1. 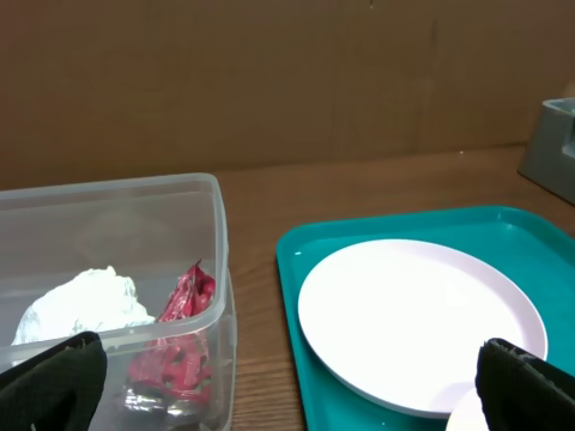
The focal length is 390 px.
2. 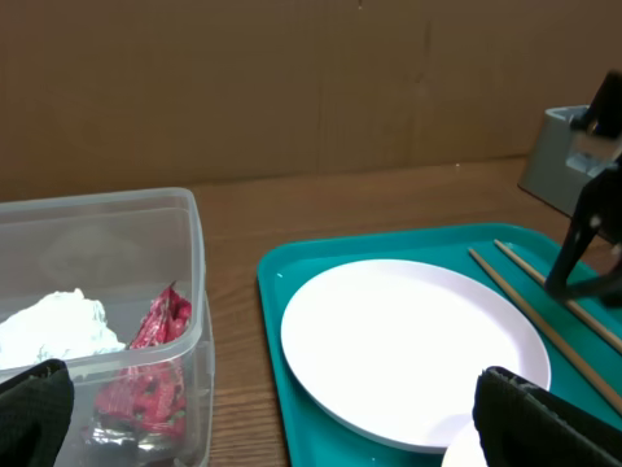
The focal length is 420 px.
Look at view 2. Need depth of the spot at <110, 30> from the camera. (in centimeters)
47.9
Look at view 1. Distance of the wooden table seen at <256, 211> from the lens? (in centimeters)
49.8
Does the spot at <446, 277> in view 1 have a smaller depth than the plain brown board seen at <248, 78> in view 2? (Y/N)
Y
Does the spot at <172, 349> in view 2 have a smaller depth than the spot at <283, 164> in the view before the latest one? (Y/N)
Y
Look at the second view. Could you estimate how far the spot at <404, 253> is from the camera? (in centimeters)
44.4
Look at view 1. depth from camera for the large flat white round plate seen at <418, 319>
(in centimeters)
32.0
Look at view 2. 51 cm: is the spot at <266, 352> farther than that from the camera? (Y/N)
N
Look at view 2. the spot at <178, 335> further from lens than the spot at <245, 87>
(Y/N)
N
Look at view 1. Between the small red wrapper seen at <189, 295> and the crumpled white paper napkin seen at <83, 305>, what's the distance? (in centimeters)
7.7
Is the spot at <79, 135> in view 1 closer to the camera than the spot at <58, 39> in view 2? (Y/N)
N
